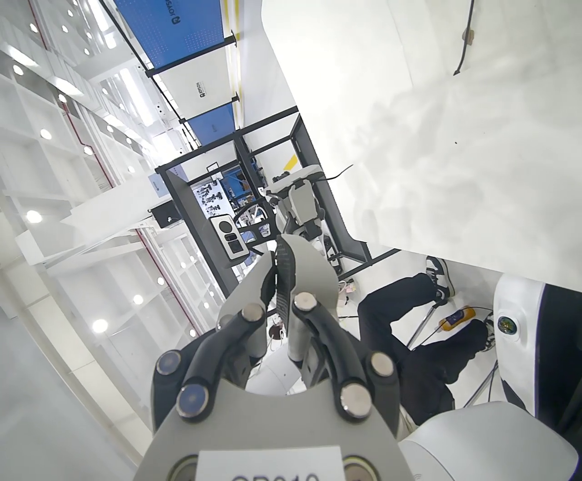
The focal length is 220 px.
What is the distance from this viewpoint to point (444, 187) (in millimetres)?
269

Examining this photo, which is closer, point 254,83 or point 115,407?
point 115,407

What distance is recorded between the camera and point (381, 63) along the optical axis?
265 millimetres

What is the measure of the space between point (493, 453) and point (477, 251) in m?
0.278

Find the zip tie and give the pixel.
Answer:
(338,174)

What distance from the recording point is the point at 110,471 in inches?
67.50

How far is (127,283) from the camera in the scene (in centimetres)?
331.6

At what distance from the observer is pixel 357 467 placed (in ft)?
0.148

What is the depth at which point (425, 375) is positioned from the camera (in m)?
0.763

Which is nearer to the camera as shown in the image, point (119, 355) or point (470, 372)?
point (470, 372)

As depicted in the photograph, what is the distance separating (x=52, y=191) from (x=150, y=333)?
7.728 feet

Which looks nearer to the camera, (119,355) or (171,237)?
(119,355)

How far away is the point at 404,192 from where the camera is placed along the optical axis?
0.344m

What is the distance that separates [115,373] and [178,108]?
4.163 metres

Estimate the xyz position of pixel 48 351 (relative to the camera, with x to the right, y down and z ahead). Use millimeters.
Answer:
(-2188, 1018, 1847)

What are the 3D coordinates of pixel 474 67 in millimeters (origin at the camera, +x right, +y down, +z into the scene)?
(174, -158, 172)

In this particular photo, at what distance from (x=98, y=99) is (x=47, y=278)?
3.465 m

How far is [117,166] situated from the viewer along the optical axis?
3877 millimetres
